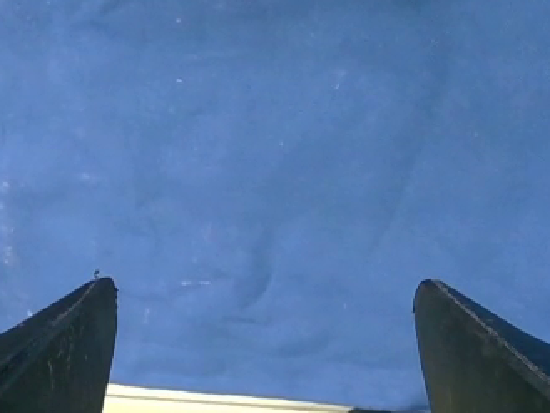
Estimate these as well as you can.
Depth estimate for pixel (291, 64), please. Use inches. About 8.5 inches.
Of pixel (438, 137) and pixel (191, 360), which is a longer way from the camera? Pixel (191, 360) lies farther out.
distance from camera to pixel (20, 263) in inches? Maybe 12.1 inches.
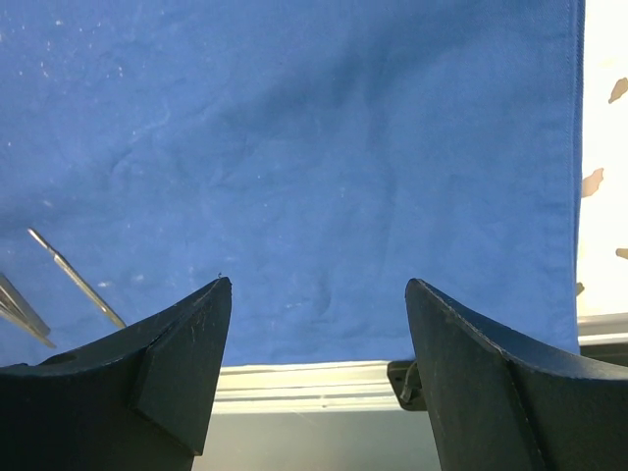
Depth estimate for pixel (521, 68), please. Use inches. About 7.5 inches.
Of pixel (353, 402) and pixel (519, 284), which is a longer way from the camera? Pixel (353, 402) lies farther out.
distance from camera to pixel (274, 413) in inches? Maybe 17.9 inches.
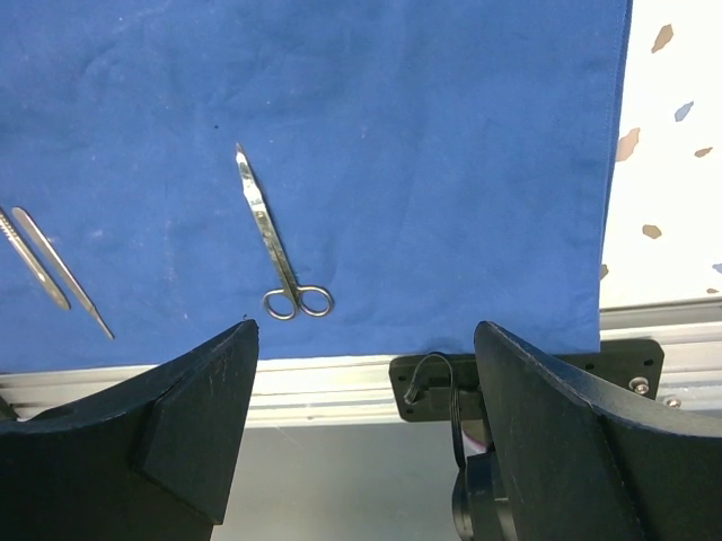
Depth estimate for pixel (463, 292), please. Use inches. About 12.0 inches.
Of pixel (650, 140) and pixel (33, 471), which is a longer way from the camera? Pixel (650, 140) lies farther out.
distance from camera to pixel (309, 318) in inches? Maybe 13.3 inches.
